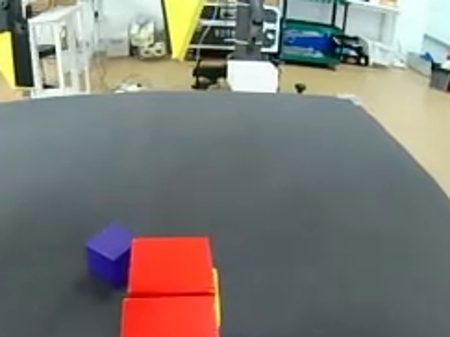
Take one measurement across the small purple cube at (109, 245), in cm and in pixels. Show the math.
Physical span ≈ 4.2 cm
Endpoints: (105, 280), (112, 225)
Span in pixels = √((112 - 105)² + (280 - 225)²) = 55 px
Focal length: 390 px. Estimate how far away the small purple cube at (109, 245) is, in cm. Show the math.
Distance from the camera = focal length × physical span / span in pixels = 390 × 4.2 / 55 = 29.8 cm
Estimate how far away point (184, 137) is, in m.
0.49
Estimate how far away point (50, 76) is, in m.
2.95
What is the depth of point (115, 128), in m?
0.52
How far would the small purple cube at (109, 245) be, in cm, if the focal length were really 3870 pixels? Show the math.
Distance from the camera = focal length × physical span / span in pixels = 3870 × 4.2 / 55 = 295.5 cm
